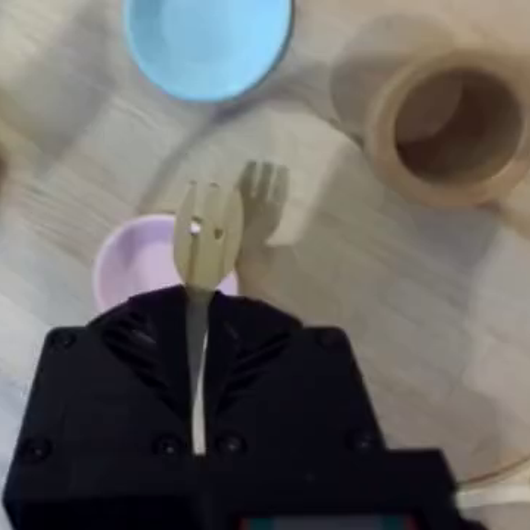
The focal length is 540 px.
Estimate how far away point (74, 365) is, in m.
0.139
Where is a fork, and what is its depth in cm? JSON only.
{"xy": [206, 249], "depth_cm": 20.3}
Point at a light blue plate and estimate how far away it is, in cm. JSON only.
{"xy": [206, 43], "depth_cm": 26.1}
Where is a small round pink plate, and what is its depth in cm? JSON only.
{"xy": [134, 265], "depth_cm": 29.3}
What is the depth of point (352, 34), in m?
0.249
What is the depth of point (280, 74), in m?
0.260
